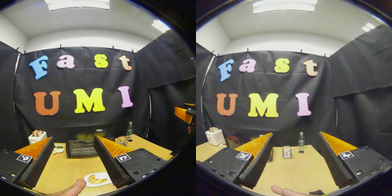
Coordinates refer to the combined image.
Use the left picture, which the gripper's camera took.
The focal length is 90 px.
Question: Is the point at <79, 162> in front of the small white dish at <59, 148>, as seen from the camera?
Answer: yes

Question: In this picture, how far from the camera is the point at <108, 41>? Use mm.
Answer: 1181 mm

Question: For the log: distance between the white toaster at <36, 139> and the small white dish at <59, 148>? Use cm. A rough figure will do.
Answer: 22 cm

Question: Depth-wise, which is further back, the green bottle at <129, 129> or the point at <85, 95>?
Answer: the point at <85, 95>

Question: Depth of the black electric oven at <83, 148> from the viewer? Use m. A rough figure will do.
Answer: 0.46 m

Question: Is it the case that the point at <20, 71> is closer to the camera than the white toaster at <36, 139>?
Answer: no

